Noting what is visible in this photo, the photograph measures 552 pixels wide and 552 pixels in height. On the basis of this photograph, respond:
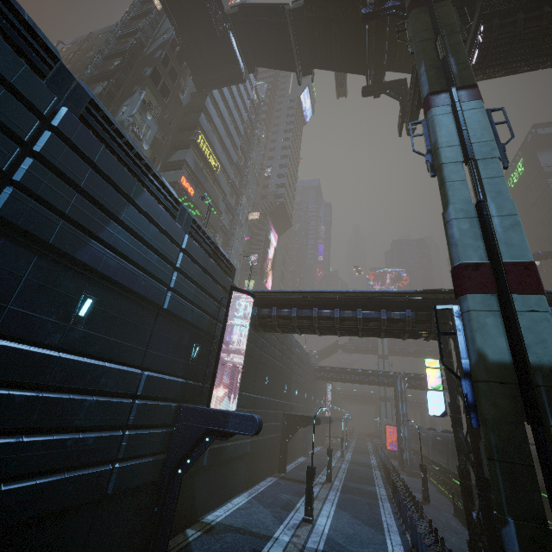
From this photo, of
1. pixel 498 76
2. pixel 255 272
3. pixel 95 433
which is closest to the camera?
pixel 95 433

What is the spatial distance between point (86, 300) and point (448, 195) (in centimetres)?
1262

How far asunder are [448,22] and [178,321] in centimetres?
2073

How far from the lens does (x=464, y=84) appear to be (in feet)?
40.8

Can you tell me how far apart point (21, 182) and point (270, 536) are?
53.5 ft

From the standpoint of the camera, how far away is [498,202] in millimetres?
9562

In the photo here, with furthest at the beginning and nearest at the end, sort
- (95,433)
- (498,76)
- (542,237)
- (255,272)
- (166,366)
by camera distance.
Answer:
1. (542,237)
2. (255,272)
3. (498,76)
4. (166,366)
5. (95,433)

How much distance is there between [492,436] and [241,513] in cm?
1374

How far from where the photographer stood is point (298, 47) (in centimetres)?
2611

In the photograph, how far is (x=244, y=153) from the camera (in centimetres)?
4600

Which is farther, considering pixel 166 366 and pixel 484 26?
pixel 484 26

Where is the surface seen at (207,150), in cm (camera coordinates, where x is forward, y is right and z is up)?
(3216, -799, 1462)

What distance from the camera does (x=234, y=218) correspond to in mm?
42250

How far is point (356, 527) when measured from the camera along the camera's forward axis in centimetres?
1491

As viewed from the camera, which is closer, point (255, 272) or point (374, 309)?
point (374, 309)

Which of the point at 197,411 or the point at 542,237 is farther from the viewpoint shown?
the point at 542,237

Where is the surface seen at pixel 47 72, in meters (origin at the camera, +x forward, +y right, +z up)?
(7.35, -6.10, 5.41)

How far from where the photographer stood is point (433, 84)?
12992 mm

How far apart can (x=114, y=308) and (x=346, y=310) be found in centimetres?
1245

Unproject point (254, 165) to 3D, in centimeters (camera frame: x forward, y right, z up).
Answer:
(5584, -428, 2242)

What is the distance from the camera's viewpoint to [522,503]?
6.29m

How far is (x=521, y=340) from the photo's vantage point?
7.52 metres

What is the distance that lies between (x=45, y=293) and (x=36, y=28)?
7.08m
